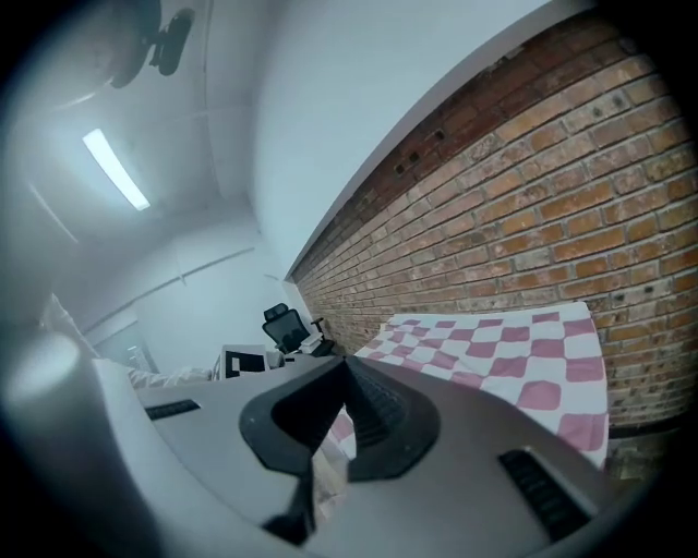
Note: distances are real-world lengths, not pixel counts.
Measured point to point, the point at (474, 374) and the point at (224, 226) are 128 inches apart.
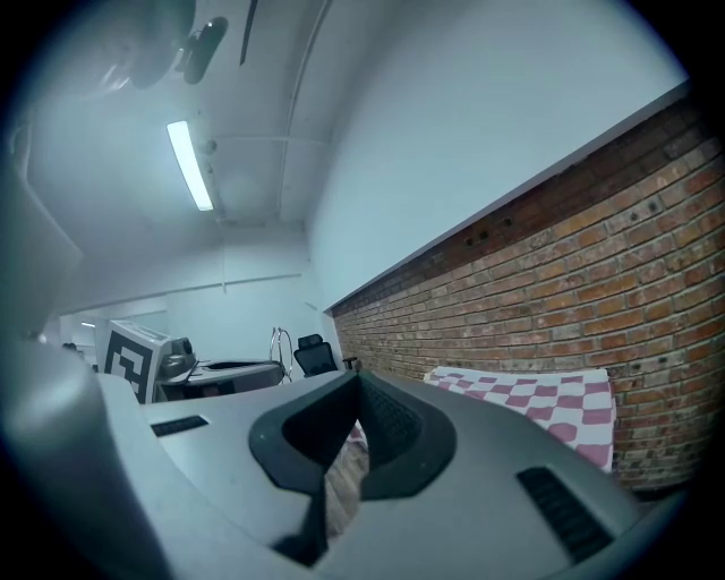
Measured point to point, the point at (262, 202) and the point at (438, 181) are 106 inches apart.
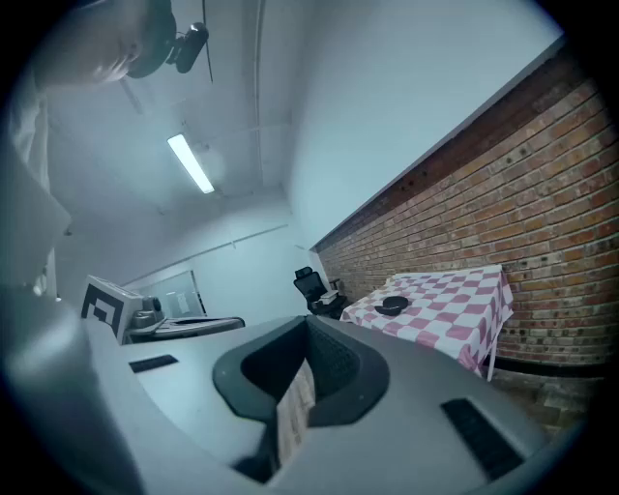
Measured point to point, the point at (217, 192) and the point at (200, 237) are 41 inches apart.
